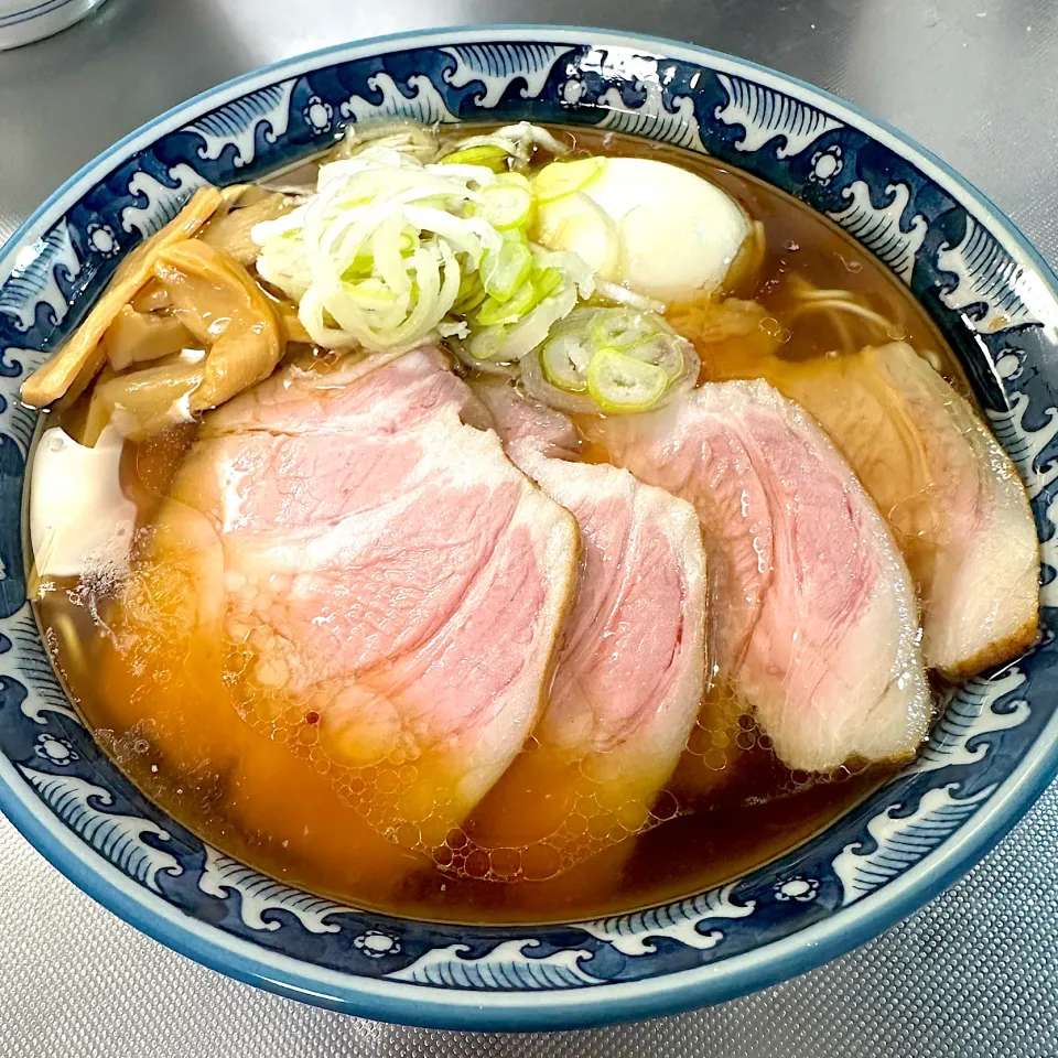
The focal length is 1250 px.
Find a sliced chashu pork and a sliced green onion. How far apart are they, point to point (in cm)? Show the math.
Sliced chashu pork: pixel (373, 584), depth ≈ 22.6 cm
Sliced green onion: pixel (624, 382), depth ≈ 24.7 cm
Offset across the image ≈ 6.1 cm
Depth offset = 24.7 - 22.6 = 2.1 cm
Total distance = √(offset across the image² + depth offset²) = √(6.1² + 2.1²) = 6.5 cm
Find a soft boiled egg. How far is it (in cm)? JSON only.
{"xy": [640, 224], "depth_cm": 26.6}
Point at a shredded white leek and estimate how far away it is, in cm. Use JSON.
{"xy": [419, 258], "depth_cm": 23.8}
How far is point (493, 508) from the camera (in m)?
0.227
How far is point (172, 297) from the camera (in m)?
0.253
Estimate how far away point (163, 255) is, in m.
0.250
